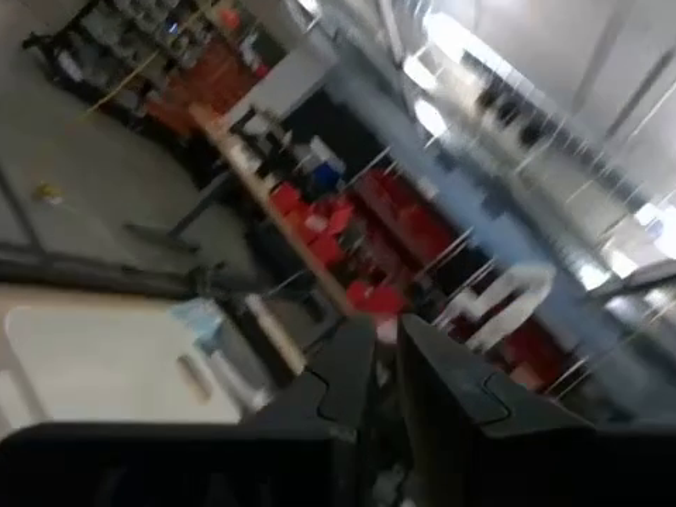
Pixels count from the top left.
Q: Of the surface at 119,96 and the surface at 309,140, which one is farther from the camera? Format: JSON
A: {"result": "surface at 309,140"}
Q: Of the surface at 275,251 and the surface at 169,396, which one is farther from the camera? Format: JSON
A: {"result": "surface at 275,251"}
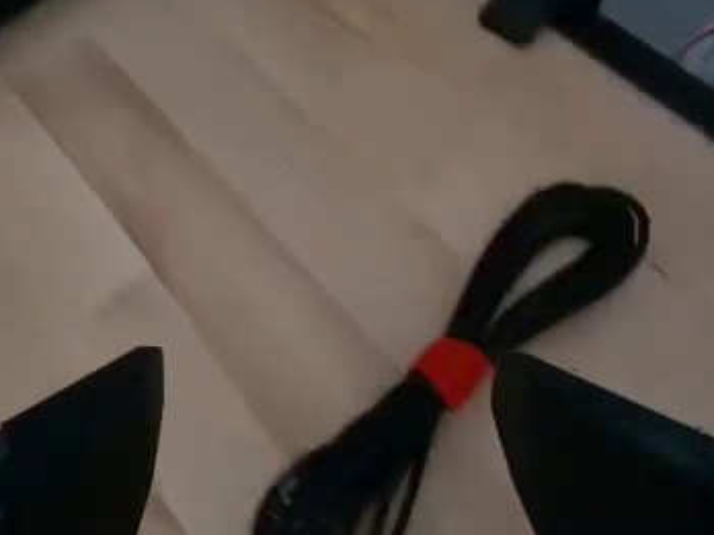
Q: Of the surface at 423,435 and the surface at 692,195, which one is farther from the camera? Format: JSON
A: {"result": "surface at 692,195"}
